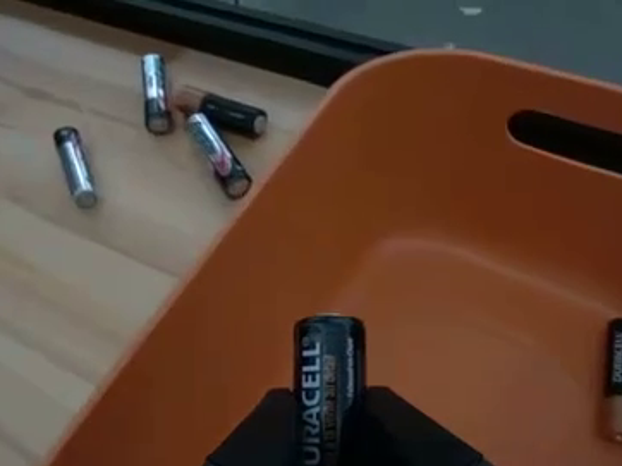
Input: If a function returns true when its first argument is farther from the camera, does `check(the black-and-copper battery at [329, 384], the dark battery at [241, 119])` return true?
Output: No.
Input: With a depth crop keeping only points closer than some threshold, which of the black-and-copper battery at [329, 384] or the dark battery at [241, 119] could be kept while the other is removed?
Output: The black-and-copper battery.
